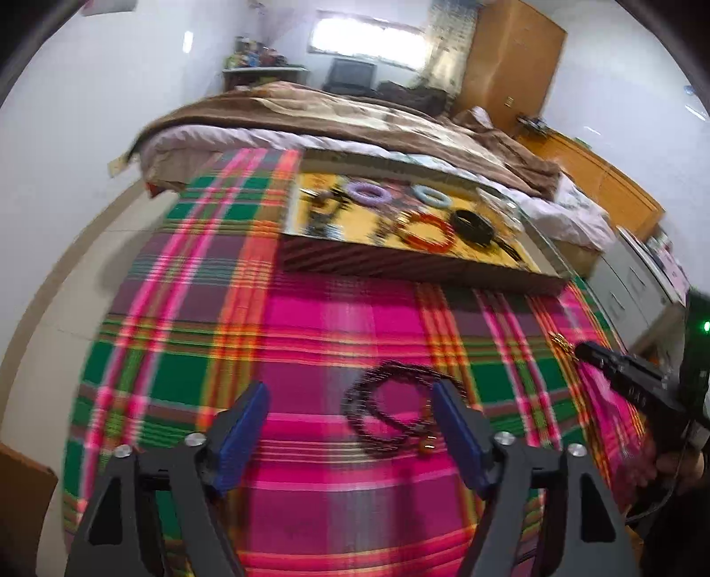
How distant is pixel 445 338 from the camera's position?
0.639 feet

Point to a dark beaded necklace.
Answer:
(391, 410)

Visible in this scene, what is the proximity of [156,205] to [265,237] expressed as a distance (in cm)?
136.4

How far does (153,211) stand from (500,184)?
152.9cm

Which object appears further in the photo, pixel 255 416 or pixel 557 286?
pixel 557 286

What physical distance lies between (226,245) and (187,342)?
4.02 inches

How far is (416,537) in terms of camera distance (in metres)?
0.101

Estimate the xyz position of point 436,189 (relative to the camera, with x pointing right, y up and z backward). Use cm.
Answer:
(13.4, 19.1, -38.8)

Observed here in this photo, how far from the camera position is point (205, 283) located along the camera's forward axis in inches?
7.26

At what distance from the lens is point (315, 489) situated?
0.113 metres

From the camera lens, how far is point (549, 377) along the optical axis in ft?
0.618

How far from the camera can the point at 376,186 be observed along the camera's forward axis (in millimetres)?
320

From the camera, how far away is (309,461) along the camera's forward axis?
0.402ft

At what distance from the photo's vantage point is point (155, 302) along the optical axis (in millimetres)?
163

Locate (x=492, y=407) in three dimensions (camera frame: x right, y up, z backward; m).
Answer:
(0.097, -0.067, -0.162)

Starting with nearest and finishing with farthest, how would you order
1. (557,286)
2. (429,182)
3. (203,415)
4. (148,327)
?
(203,415) < (148,327) < (557,286) < (429,182)

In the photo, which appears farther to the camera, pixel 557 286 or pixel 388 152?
pixel 388 152

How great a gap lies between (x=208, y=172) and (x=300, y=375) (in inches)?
12.92
